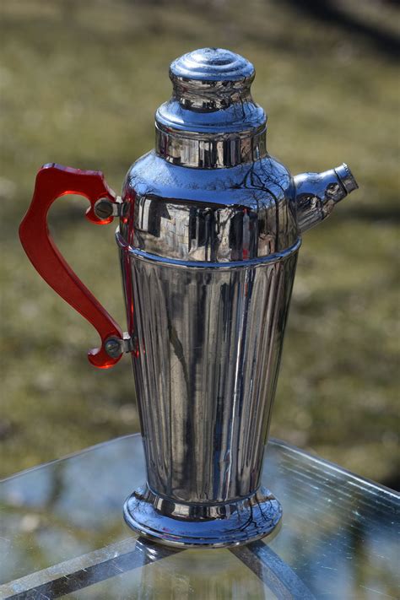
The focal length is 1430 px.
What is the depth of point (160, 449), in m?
0.903
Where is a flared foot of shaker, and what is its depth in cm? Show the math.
Pixel: (202, 520)
Opposite edges: (124, 516), (279, 521)
Size in the image = √((279 − 124)² + (521 − 516)²) = 155 px
Real size ≈ 10.0 cm
Distance from the camera = focal length × real size ÷ size in the image = 1430 × 10.0 ÷ 155 = 92.3 cm
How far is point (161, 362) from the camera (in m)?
0.873
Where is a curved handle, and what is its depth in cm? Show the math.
Pixel: (53, 258)
Opposite edges: (48, 165), (100, 368)
Size in the image = √((100 − 48)² + (368 − 165)²) = 210 px
Real size ≈ 12.7 cm
Distance from the camera = focal length × real size ÷ size in the image = 1430 × 12.7 ÷ 210 = 86.5 cm
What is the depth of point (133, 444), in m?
1.047
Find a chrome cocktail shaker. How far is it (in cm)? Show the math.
Pixel: (199, 298)
Opposite edges: (196, 544), (199, 51)
Size in the image = √((199 − 196)² + (544 − 51)²) = 493 px
Real size ≈ 29.6 cm
Distance from the camera = focal length × real size ÷ size in the image = 1430 × 29.6 ÷ 493 = 85.9 cm
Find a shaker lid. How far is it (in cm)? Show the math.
Pixel: (210, 110)
Opposite edges: (203, 167), (218, 48)
Size in the image = √((218 − 203)² + (167 − 48)²) = 120 px
Real size ≈ 6.9 cm
Distance from the camera = focal length × real size ÷ size in the image = 1430 × 6.9 ÷ 120 = 82.2 cm
